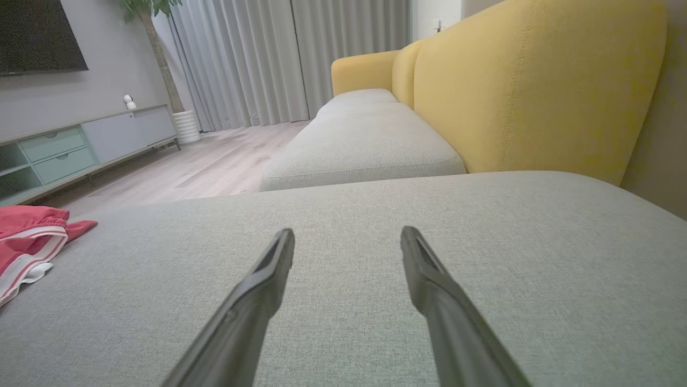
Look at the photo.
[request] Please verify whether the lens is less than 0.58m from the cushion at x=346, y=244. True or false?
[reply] true
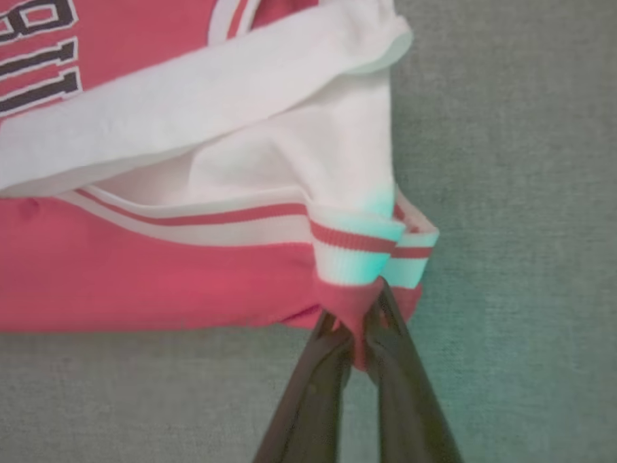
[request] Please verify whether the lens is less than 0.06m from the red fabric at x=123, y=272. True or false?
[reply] false
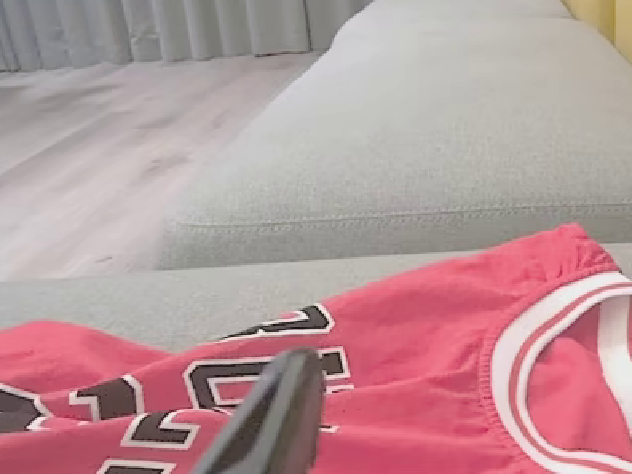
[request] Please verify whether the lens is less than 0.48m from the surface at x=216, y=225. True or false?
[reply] false
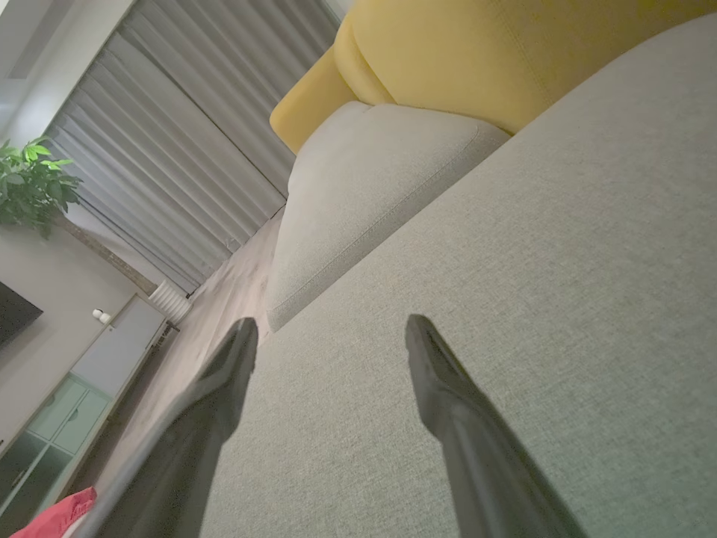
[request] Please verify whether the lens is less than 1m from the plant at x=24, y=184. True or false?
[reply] false
